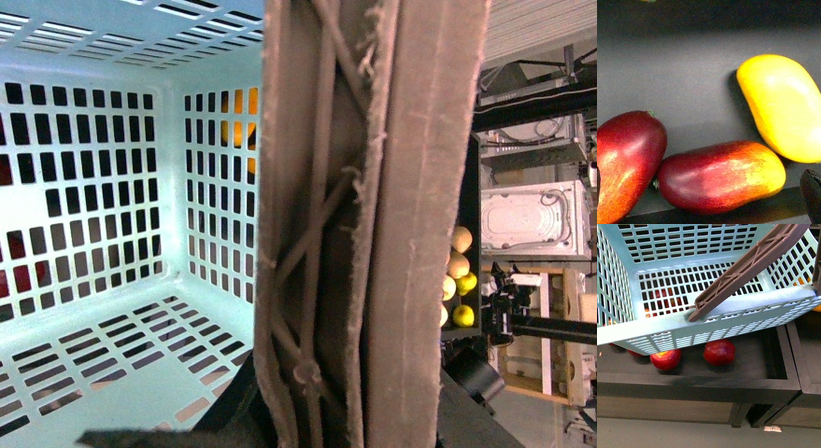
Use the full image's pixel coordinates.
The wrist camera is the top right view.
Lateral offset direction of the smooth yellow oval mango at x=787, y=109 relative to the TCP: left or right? Right
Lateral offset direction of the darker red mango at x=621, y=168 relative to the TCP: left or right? Left
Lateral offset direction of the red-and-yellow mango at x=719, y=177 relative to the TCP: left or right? Right
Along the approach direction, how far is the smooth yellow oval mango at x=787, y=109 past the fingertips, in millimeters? 121 millimeters
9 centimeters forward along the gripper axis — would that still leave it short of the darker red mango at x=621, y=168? No
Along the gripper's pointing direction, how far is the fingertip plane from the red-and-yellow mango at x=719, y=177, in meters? 0.079 meters
